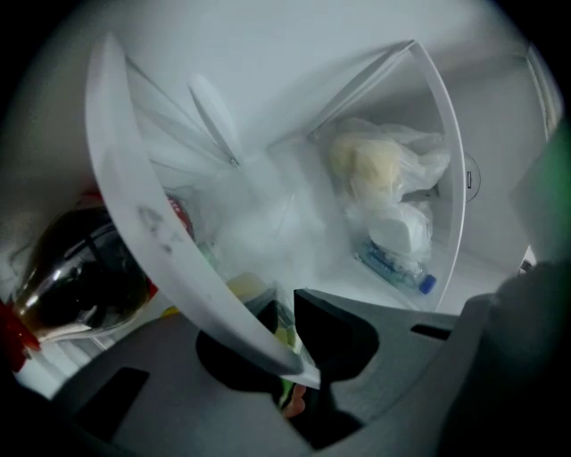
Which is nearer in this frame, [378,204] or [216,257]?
[378,204]

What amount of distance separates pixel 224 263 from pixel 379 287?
40.0 centimetres

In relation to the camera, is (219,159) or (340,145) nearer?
(219,159)

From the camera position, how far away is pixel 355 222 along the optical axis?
35.6 centimetres

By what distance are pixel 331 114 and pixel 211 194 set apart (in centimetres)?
29.1

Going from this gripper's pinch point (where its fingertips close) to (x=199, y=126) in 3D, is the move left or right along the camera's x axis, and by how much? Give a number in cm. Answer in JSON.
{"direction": "left", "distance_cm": 8.6}

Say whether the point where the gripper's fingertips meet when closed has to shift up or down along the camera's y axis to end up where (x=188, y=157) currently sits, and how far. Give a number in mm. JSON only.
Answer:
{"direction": "up", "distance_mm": 136}

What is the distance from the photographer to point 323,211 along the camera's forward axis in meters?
0.35

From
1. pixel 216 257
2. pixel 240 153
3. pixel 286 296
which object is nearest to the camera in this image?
pixel 240 153

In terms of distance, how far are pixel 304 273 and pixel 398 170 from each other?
340 millimetres

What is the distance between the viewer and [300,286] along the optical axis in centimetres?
39.4

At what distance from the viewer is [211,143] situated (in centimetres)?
13.5

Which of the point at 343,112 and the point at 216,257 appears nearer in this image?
the point at 343,112

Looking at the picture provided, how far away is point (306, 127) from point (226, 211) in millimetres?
255

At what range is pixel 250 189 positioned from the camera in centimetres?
29.4

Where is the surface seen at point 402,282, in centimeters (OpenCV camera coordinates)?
(26.4, 12.8, 23.6)

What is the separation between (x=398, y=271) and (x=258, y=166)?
39.1cm

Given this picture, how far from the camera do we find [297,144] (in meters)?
0.29

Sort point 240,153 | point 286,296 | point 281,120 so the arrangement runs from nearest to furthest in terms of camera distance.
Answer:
point 281,120
point 240,153
point 286,296

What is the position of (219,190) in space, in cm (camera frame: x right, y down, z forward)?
(-14.8, -8.0, 27.8)

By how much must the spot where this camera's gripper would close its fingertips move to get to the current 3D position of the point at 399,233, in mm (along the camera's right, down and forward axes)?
(187, -41, 84)

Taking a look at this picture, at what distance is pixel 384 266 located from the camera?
0.917ft

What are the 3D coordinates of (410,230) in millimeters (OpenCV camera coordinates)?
(199, 7, 170)

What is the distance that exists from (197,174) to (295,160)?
0.698 feet

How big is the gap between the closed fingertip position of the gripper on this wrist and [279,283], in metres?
0.29

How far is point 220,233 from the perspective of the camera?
0.999 feet

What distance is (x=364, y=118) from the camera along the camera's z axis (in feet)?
0.75
